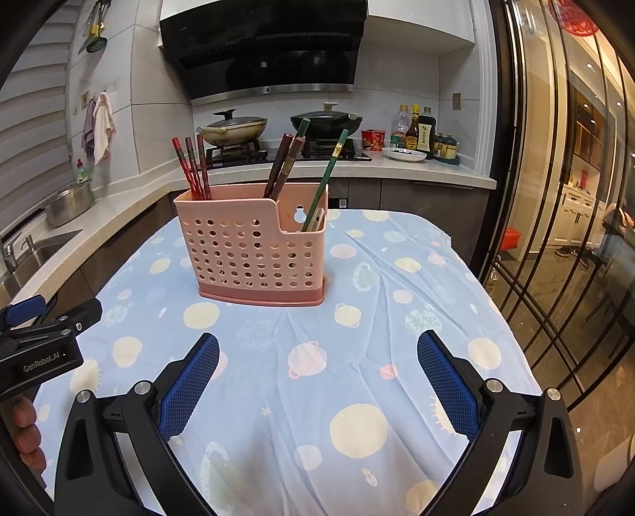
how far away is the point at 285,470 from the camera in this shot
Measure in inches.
5.9 inches
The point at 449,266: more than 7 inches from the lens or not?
yes
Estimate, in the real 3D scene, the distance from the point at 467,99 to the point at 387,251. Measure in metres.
1.065 metres
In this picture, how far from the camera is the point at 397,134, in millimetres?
1121 millimetres
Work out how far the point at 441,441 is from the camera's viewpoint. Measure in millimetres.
162 millimetres
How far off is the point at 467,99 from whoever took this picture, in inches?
32.5 inches
